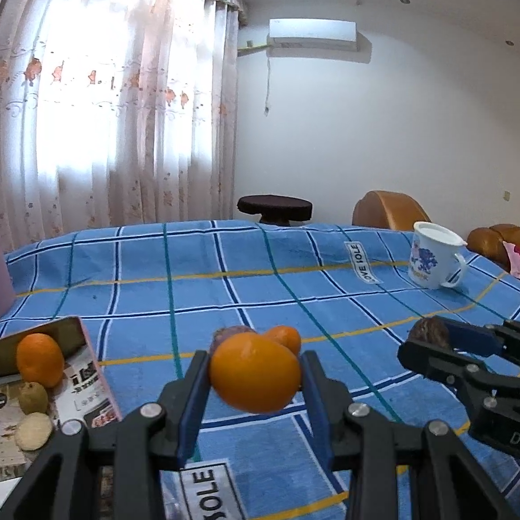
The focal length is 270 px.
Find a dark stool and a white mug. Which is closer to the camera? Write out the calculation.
Dark stool: pixel (279, 210), depth ~ 203.0 cm
White mug: pixel (435, 259), depth ~ 38.2 cm
Comparison: 38.2 < 203.0
Closer: white mug
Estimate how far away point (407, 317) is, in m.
0.317
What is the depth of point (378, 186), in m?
2.204
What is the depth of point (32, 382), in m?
0.154
